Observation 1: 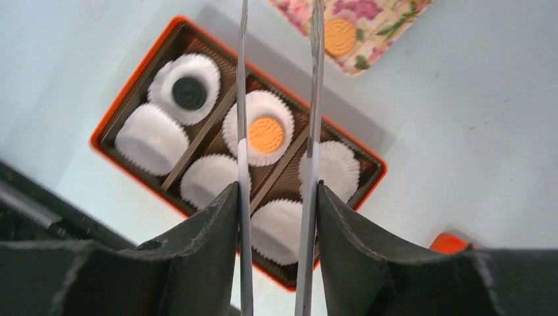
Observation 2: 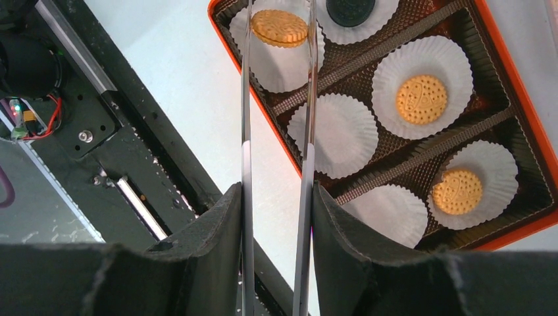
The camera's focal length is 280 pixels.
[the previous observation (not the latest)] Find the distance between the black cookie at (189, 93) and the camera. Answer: ~15.1 inches
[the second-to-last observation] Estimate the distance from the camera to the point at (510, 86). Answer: ~15.3 inches
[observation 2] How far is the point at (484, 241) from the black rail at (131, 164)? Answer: ~15.0 inches
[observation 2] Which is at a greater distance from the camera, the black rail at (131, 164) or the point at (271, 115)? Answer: The black rail at (131, 164)
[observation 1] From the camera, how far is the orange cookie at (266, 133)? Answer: ~15.0 inches
